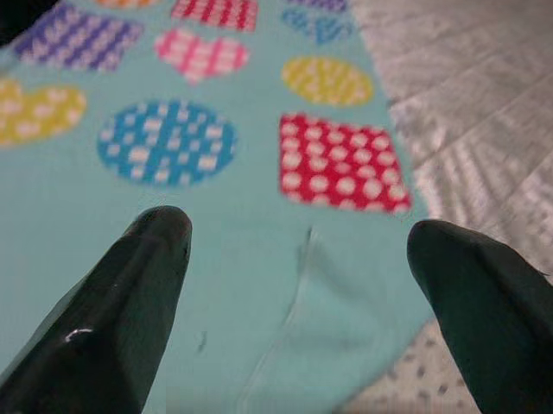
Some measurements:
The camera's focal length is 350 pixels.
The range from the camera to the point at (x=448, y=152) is 438 millimeters.
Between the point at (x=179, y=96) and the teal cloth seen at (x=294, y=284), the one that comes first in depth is the teal cloth seen at (x=294, y=284).
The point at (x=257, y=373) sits 217 millimeters from the camera.
